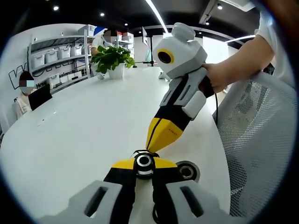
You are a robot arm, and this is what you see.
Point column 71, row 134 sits 18.7 cm from the camera.
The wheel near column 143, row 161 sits 12.5 cm from the camera.
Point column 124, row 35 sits 353.8 cm from the camera.
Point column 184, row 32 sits 9.9 cm from the camera.
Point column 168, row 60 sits 13.1 cm from the camera.
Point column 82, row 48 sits 162.5 cm from the camera.
